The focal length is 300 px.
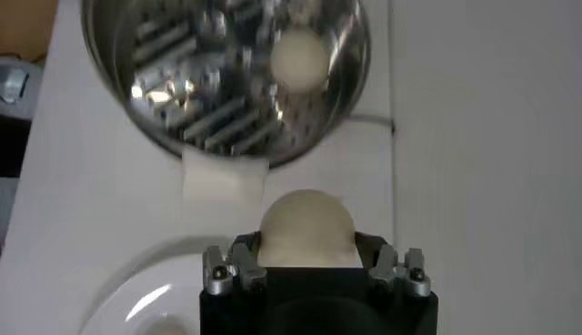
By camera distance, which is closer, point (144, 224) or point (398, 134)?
point (144, 224)

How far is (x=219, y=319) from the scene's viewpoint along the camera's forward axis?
0.126 meters

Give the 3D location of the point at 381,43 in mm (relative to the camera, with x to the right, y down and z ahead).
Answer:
(189, -271, 642)

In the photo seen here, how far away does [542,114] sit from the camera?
0.725 m

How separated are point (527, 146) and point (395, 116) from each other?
0.357 meters

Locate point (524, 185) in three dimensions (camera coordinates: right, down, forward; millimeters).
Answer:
(523, 37, 671)

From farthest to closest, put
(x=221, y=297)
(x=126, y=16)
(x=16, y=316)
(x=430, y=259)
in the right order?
1. (x=430, y=259)
2. (x=16, y=316)
3. (x=126, y=16)
4. (x=221, y=297)

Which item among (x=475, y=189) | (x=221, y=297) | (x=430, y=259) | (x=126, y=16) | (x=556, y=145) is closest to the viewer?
(x=221, y=297)

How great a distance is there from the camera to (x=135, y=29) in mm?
354

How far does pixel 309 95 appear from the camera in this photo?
1.274 ft

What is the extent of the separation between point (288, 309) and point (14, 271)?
1.586 feet

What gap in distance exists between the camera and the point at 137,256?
0.449m

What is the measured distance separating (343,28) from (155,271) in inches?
17.12

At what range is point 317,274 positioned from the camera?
0.515 feet

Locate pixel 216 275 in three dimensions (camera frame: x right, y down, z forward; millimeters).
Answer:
(-38, 52, 146)

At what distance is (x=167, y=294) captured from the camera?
0.433 metres

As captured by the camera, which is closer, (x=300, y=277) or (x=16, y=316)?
(x=300, y=277)

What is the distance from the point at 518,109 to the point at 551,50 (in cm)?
22.3

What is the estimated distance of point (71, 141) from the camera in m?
0.457

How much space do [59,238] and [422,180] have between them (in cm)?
63.0

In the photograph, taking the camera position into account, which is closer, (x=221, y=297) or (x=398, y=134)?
(x=221, y=297)

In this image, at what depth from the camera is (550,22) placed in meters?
0.788

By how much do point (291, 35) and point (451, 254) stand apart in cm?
49.8
